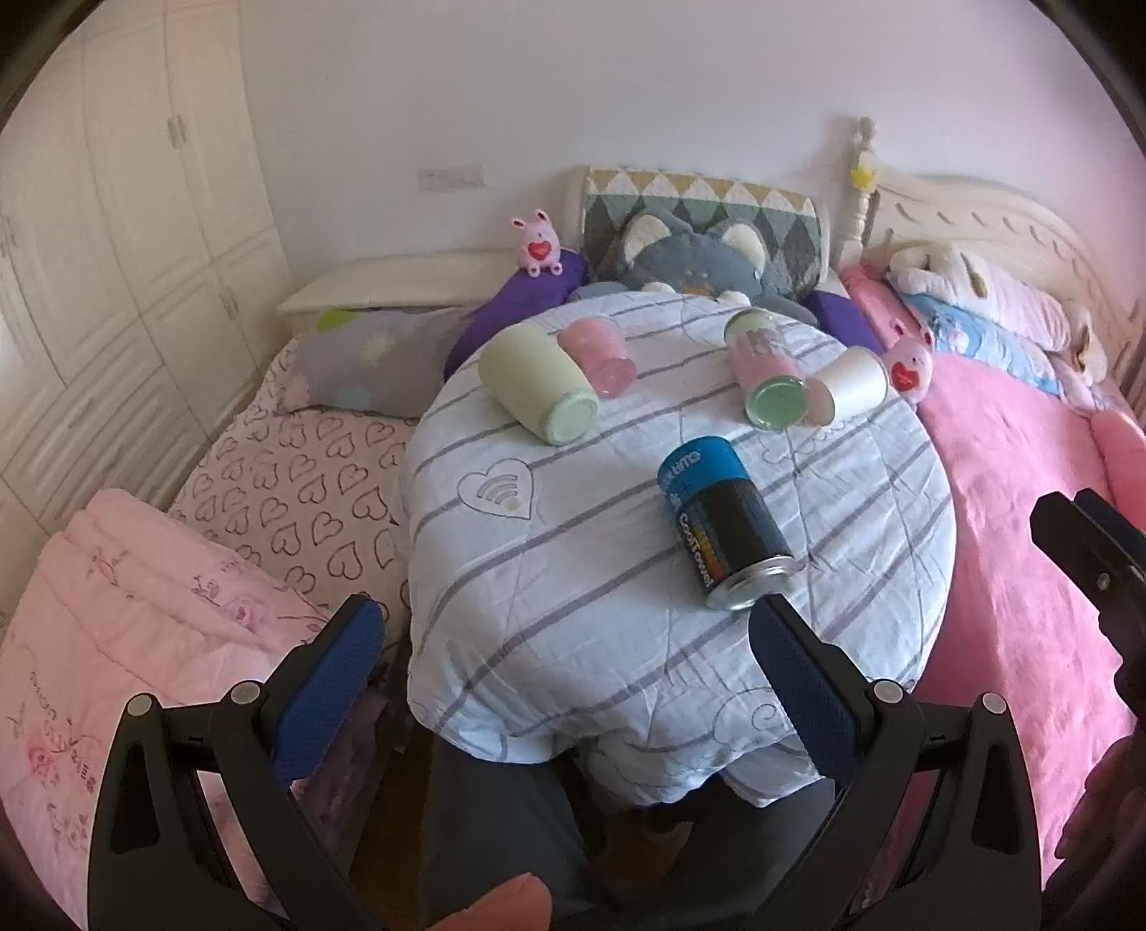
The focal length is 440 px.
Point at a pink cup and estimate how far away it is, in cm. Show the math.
Position in the image: (594, 341)
Edges: (577, 320), (628, 385)
Apparent size = √((628 - 577)² + (385 - 320)²) = 83 px
Real size ≈ 8.4 cm
Depth = focal length × real size / apparent size = 440 × 8.4 / 83 = 44.5 cm
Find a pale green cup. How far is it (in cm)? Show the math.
Position in the image: (523, 367)
Edges: (493, 337), (587, 430)
Apparent size = √((587 - 493)² + (430 - 337)²) = 132 px
Real size ≈ 12.3 cm
Depth = focal length × real size / apparent size = 440 × 12.3 / 132 = 41.0 cm
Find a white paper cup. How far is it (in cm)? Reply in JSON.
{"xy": [849, 386], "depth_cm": 37.0}
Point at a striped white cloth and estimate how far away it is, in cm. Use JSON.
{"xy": [563, 625], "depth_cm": 28.2}
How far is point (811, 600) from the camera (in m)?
0.274
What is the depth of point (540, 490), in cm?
35.9
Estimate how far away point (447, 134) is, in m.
1.118
